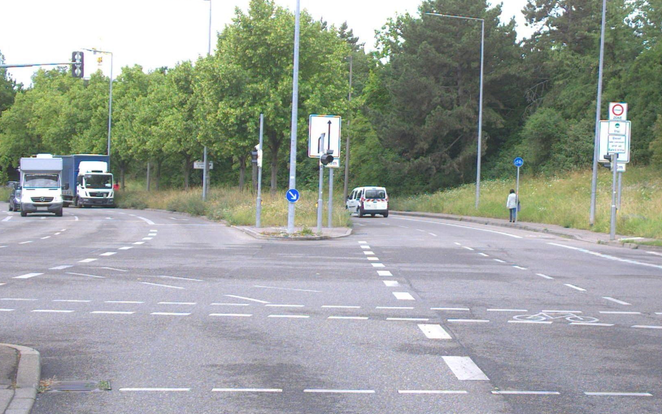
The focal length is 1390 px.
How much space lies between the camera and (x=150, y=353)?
40.6 ft

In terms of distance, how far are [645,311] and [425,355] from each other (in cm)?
620

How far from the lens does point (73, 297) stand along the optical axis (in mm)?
18842

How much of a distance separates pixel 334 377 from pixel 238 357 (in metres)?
1.38

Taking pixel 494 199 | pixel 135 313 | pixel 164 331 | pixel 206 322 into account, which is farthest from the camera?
pixel 494 199

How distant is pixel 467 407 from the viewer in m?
9.78

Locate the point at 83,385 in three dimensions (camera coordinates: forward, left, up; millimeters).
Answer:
(10592, 1874, -1342)

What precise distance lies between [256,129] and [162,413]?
5277cm

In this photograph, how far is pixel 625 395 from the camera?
10341mm

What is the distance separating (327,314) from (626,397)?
6924mm

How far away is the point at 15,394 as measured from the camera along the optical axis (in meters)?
9.91

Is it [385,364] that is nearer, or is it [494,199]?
[385,364]

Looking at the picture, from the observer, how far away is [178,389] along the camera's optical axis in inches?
412

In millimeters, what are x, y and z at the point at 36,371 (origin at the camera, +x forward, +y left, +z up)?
(10600, 2231, -1242)

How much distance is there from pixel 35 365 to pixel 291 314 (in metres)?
6.29

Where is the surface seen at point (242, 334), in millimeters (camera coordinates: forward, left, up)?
(14176, 896, -1289)

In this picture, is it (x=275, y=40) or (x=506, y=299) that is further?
(x=275, y=40)

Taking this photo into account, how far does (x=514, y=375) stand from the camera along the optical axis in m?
11.4

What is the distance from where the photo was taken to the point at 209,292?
2070cm

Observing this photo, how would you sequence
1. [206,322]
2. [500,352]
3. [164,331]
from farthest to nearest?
[206,322]
[164,331]
[500,352]

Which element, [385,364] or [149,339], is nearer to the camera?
[385,364]

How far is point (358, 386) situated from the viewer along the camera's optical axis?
10598mm

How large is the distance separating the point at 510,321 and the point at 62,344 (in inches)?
222
